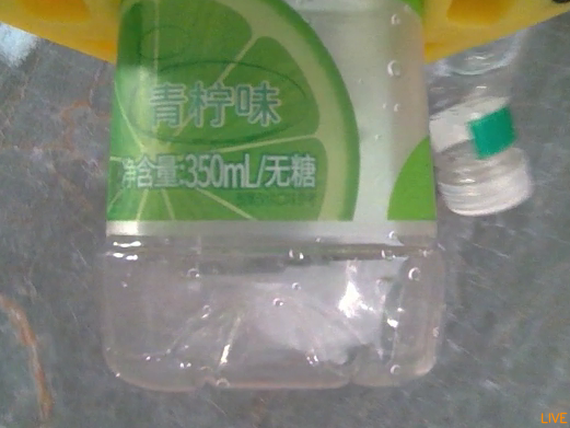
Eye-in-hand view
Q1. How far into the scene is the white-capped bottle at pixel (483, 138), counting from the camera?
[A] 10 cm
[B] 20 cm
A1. B

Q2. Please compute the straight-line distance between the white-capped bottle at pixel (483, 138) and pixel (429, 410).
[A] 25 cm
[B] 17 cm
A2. B

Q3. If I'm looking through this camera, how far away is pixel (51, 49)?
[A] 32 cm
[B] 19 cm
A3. B

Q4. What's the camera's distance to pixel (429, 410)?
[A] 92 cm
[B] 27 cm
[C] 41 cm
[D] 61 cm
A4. B

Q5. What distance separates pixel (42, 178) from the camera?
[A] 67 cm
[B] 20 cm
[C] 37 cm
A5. B

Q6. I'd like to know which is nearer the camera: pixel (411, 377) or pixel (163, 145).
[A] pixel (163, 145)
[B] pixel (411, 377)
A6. A

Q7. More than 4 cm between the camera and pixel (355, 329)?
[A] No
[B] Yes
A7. B

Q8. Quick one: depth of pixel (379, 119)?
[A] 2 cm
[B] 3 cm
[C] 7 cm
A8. C

